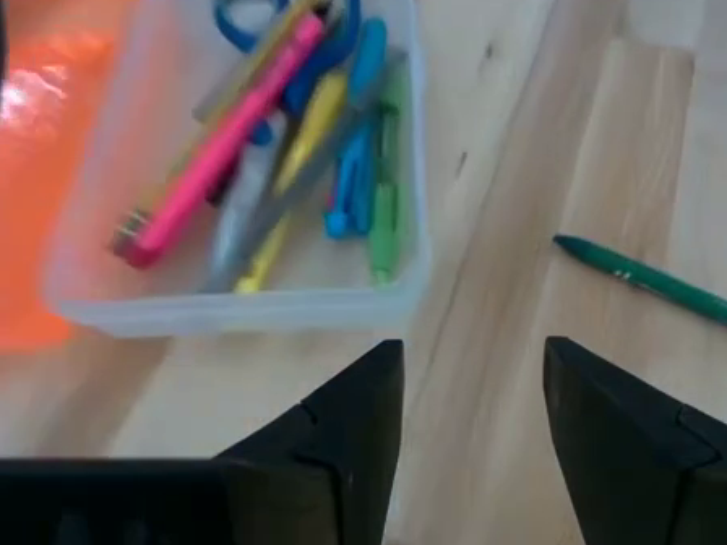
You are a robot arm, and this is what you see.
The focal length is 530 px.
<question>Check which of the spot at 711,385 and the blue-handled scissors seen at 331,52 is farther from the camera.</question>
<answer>The blue-handled scissors seen at 331,52.</answer>
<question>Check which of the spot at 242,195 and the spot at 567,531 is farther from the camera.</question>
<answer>The spot at 242,195.</answer>
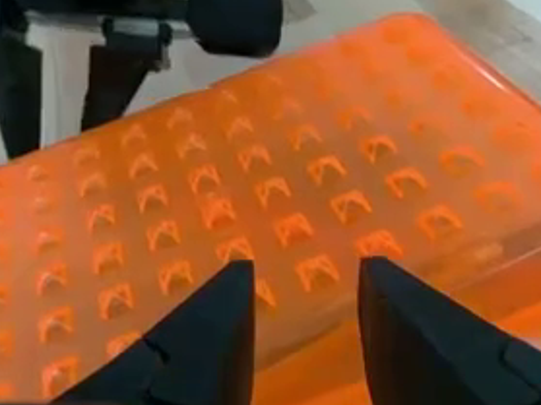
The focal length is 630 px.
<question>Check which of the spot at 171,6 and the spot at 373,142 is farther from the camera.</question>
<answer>The spot at 171,6.</answer>
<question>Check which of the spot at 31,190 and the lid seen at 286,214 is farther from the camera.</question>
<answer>The spot at 31,190.</answer>
